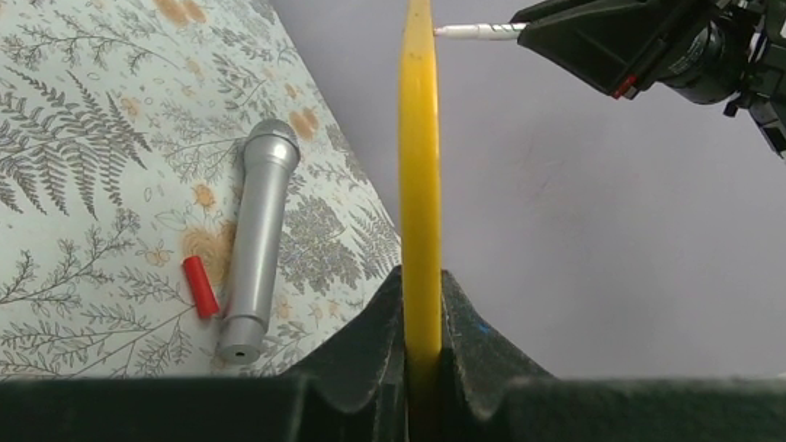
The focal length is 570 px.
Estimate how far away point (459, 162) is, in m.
0.759
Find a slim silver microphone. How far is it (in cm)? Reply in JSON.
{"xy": [254, 242], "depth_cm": 41.2}
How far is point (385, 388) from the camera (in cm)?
7.3
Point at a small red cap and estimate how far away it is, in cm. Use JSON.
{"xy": [198, 285], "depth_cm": 36.8}
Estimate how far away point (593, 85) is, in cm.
38.8
